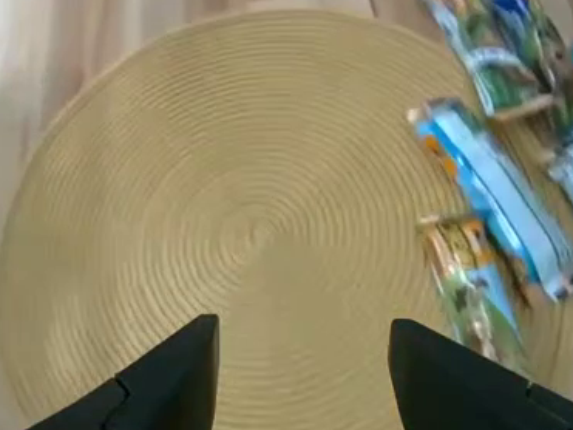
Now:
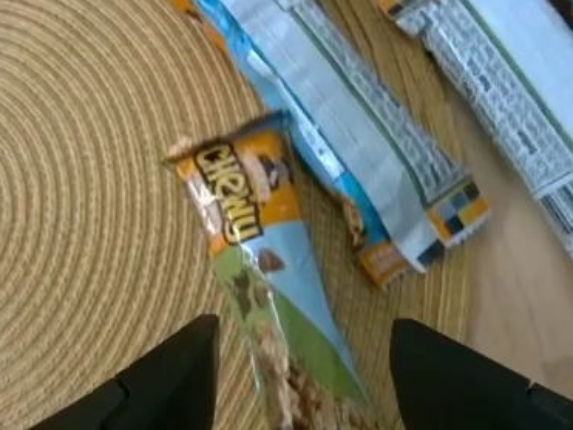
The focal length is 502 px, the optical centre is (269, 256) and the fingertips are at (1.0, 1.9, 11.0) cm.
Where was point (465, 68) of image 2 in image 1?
out of view
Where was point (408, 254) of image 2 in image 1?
[549, 292]
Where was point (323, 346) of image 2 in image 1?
[508, 329]
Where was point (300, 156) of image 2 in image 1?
[492, 234]
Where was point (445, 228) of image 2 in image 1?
[569, 281]
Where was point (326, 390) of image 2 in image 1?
[508, 352]
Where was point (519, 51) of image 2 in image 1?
out of view
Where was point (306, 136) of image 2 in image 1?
[501, 225]
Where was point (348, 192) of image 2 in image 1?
[522, 255]
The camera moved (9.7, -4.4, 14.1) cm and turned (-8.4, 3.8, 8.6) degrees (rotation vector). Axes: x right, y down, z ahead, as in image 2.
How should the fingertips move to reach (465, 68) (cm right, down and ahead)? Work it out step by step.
In image 1: out of view, so can't triangulate
Depth by eye: about 15.0 cm
Right of the camera = (x - centre x) * depth / focal length = (465 - 269) * 15.0 / 502 = 5.9 cm
Down from the camera = (y - centre y) * depth / focal length = (68 - 256) * 15.0 / 502 = -5.6 cm
From the fingertips = (right, down, depth) - fingertips = (5.9, -5.6, 15.0) - (1.0, 1.9, 11.0) = (4.9, -7.5, 4.0) cm
Is that point where the fingertips would close? no
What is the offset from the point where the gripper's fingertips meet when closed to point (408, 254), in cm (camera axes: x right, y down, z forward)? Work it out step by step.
In image 1: (549, 292)
Lens distortion: small
Without the rotation = (549, 292) rotated by (8.4, -3.8, -8.6) degrees = (505, 180)
Disparity in x = 505 - 408 = 97 px
Pixels from centre = 505 - 269 = 236 px
Depth = (focal length * move right - pixels from centre * move ahead) / disparity = (502 * 9.7 - 236 * 14.1) / 97 = (4869.4 - 3327.6) / 97 = 1541.8 / 97 = 15.9 cm
Right of the camera = (x - centre x) * depth / focal length = (408 - 269) * 15.9 / 502 = 4.4 cm
Down from the camera = (y - centre y) * depth / focal length = (254 - 256) * 15.9 / 502 = -0.1 cm
From the fingertips = (right, down, depth) - fingertips = (4.4, -0.1, 15.9) - (1.0, 1.9, 11.0) = (3.4, -2.0, 4.9) cm
Is that point where the fingertips would close? no
